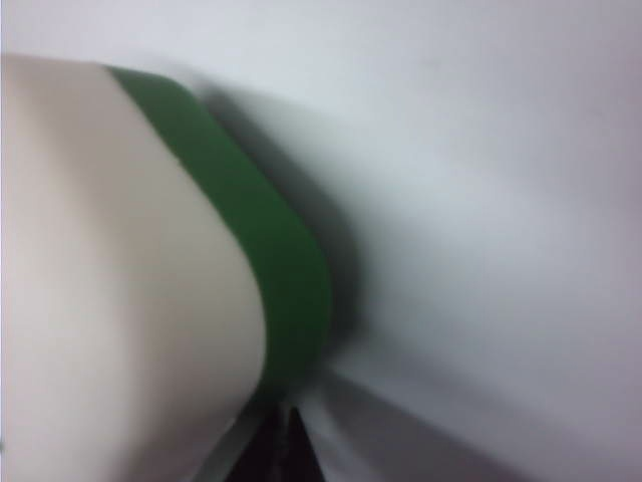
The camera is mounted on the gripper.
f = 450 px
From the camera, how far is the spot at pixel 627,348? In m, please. approx. 0.074 m
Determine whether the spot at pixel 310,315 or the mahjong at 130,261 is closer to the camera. the mahjong at 130,261
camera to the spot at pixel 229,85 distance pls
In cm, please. approx. 11.9 cm
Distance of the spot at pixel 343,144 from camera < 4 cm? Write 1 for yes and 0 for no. 0
